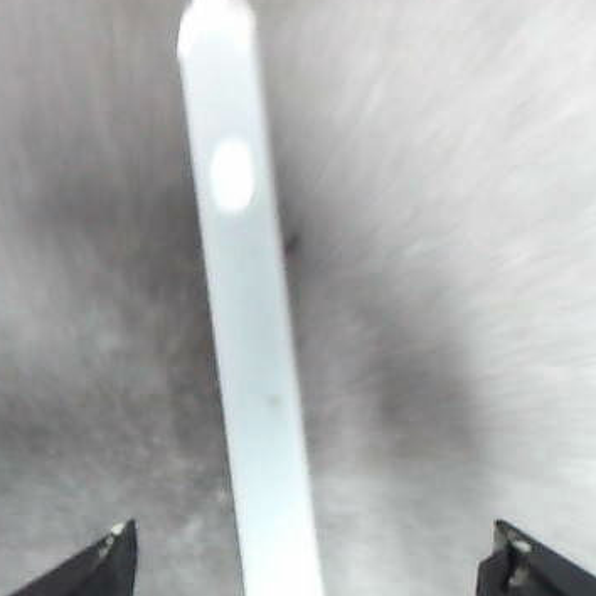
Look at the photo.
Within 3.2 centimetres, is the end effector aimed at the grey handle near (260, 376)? Yes
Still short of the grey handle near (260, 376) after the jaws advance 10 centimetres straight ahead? No
